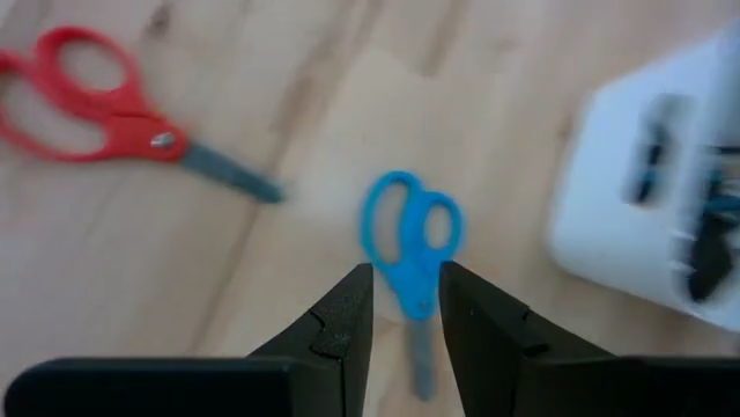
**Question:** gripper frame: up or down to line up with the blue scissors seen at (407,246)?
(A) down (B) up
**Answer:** (A)

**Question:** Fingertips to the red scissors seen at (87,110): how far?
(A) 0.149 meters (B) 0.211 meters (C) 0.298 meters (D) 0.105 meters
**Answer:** (A)

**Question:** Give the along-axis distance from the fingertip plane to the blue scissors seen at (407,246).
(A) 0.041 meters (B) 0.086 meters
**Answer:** (B)

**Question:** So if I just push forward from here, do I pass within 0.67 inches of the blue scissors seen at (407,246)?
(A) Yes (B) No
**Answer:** (B)

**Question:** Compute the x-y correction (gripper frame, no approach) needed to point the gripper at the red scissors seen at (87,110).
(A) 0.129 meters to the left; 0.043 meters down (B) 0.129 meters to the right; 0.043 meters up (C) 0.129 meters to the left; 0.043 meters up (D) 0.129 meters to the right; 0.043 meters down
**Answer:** (C)

